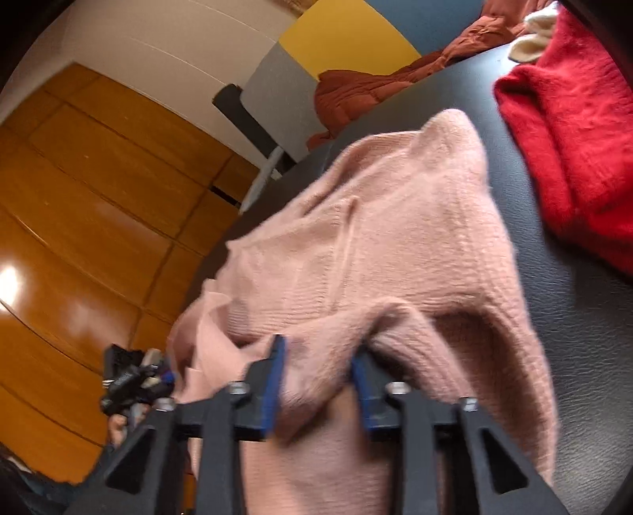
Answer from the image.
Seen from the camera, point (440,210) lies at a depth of 11.6 centimeters.
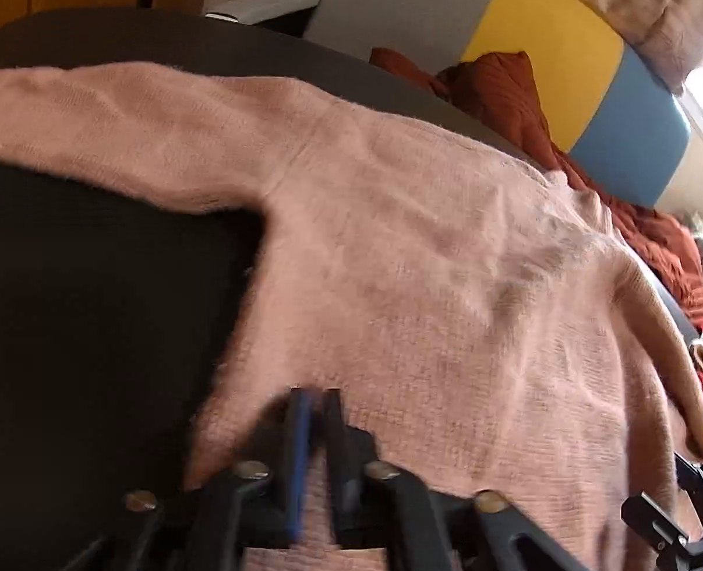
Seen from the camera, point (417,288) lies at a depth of 17.5 centimeters.
